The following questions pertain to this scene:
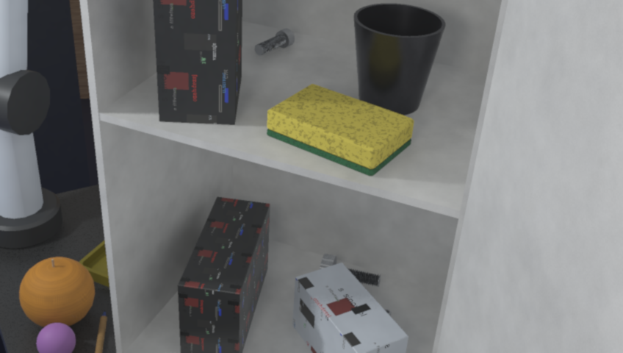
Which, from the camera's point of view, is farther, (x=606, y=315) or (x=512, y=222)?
(x=512, y=222)

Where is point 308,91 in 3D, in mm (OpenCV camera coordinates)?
(-3, -75, 686)

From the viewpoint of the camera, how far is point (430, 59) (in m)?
0.687

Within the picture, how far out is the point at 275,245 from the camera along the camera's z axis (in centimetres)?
101.9

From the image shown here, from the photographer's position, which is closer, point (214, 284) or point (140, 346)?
point (214, 284)

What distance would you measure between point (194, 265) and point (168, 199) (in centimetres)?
8.3

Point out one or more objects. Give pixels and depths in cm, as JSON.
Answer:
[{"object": "cup", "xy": [395, 57], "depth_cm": 67.0}, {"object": "bolt", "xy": [275, 43], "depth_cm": 80.6}]

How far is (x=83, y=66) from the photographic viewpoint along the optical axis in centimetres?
318.2

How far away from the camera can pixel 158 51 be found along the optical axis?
2.099ft

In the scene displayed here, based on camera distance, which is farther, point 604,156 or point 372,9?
point 372,9

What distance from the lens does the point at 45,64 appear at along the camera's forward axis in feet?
6.544

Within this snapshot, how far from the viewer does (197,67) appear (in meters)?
0.648

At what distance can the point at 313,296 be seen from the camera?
2.722ft

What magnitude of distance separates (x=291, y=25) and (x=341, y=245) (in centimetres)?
28.9

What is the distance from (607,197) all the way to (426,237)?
552 mm

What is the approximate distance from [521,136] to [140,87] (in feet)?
1.268

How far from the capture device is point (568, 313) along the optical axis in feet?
1.397

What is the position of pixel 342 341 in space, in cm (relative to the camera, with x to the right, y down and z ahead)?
(3.2, 16.6, 78.6)
